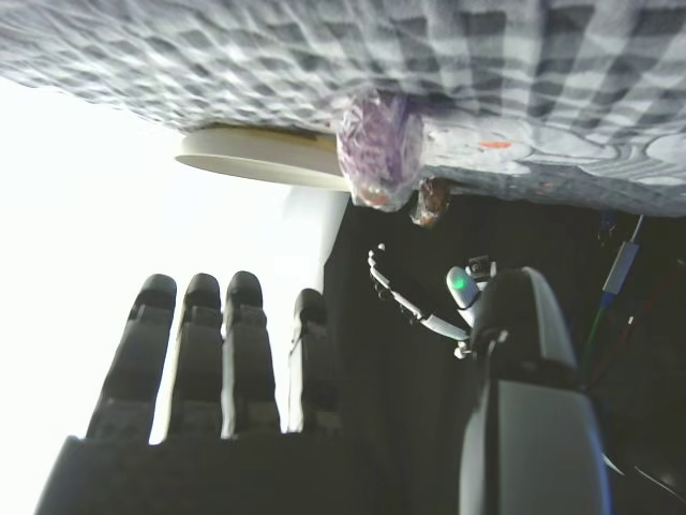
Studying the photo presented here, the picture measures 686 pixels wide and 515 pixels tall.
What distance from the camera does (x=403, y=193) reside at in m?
0.193

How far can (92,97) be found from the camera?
0.740 feet

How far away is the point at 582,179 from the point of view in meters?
0.278

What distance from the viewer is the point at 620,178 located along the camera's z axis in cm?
25.7
